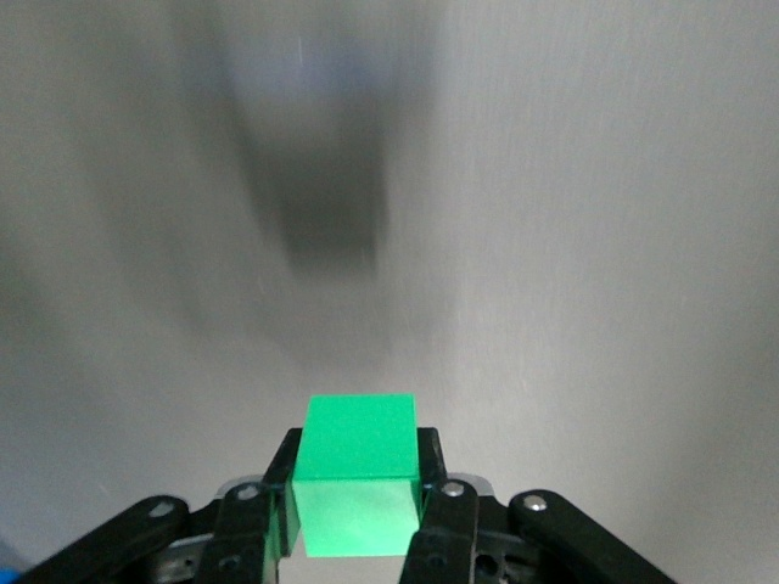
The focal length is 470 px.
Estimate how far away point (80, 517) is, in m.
0.30
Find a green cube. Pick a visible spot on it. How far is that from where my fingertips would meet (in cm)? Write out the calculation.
Where the fingertips would meet: at (363, 475), depth ≈ 16.4 cm
Green cube: at (356, 481), depth ≈ 12.4 cm
Forward = object depth − fingertip depth = 12.4 − 16.4 = -4.0 cm
Right of the fingertips ≈ 0.0 cm
Down from the fingertips ≈ -1.4 cm
Distance = √(forward² + right² + down²) = √((-4.0)² + 0.0² + (-1.4)²) = 4.2 cm
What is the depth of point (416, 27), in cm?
15.4
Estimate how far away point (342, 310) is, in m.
0.21
